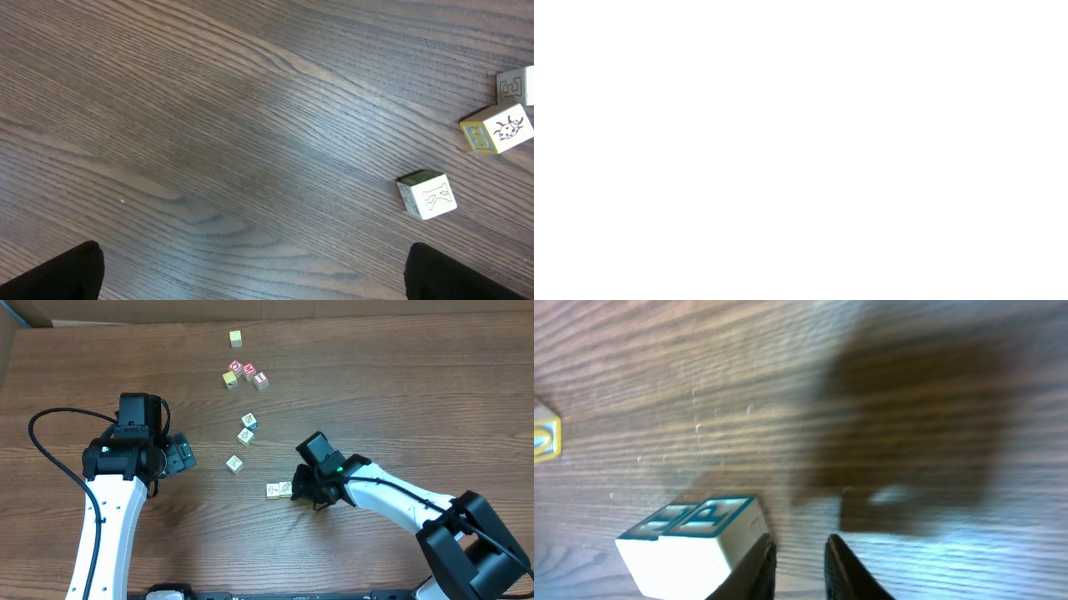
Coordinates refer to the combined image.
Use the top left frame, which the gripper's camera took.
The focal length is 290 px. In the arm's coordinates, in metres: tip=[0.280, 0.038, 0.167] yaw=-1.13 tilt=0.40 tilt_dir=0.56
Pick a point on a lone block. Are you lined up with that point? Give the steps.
Lone block: pixel (427, 194)
Where the gripper would land: (257, 181)
Offset right in the picture ≈ 0.137 m
Offset up in the picture ≈ -0.004 m
Picture right, in the arm's axes = (cos(yaw), sin(yaw)) = (cos(-1.13), sin(-1.13)) = (0.427, -0.904)
Picture up, in the arm's axes = (-sin(yaw), cos(yaw)) = (0.904, 0.427)
Move = offset right × picture right + offset up × picture up = 0.137 × (0.427, -0.904) + (-0.004) × (0.904, 0.427) = (0.055, -0.126) m
Target = tip + move = (0.280, 0.038) + (0.055, -0.126) = (0.335, -0.088) m
Length of the move = √(0.055² + (-0.126)²) = 0.137 m
Lined up (within 0.02 m)? 0.137 ≥ 0.02, so no
